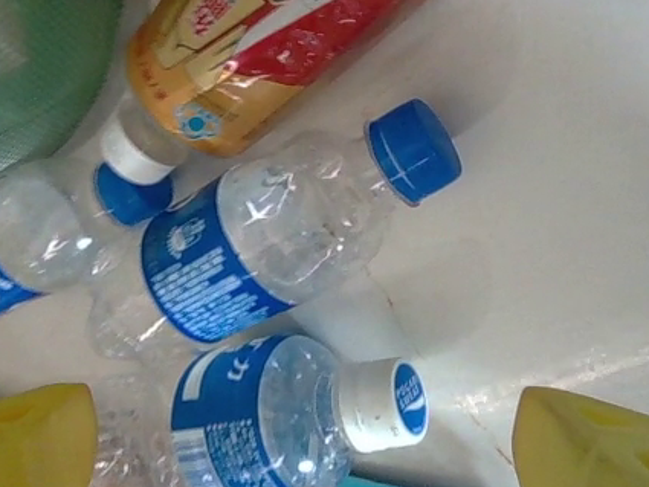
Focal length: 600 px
(1) Check whether the blue-labelled white-capped bottle at (271, 423) lies at a greater depth than the surface at (610, 5). Format: JSON
Solution: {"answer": true}
(2) Which is nearest the camera out of the surface at (428, 365) and the surface at (298, 176)? Format: JSON
Solution: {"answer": "surface at (298, 176)"}
(3) closer to camera: the surface at (599, 180) or the surface at (603, 434)? Format: JSON
Solution: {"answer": "surface at (603, 434)"}
(4) Compare the depth of the surface at (410, 370) and the surface at (151, 25); which is closer to the camera? Format: JSON
Solution: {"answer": "surface at (151, 25)"}
(5) how far apart the blue-labelled white-capped bottle at (271, 423) and the surface at (610, 5)
Use m. Format: JSON
Solution: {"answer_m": 0.17}
